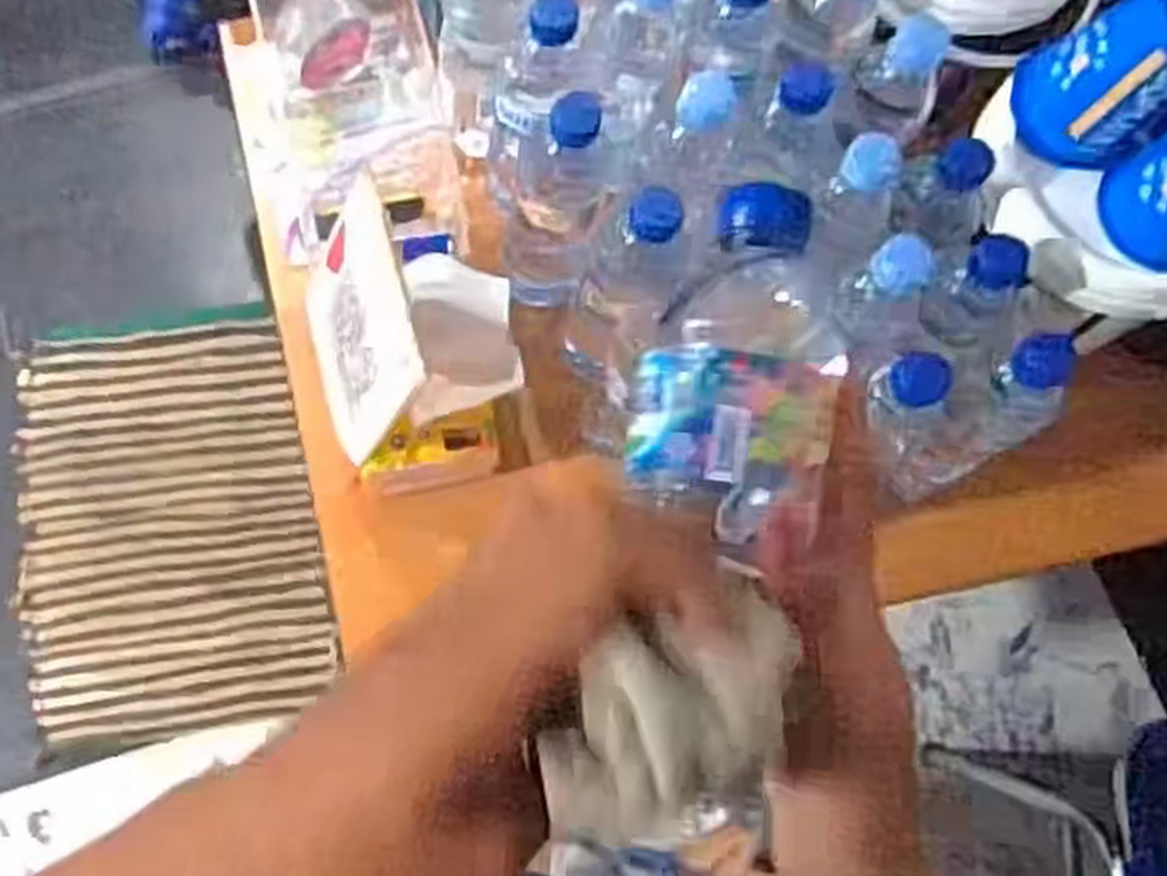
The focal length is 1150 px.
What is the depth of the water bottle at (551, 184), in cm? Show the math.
Endpoints: (580, 89), (537, 307)
True span ≈ 15.8 cm
Span in pixels = sqrt((580 - 537)^2 + (307 - 89)^2) = 222 px
Depth = focal length * true span / span in pixels = 1150 * 15.8 / 222 = 81.8 cm
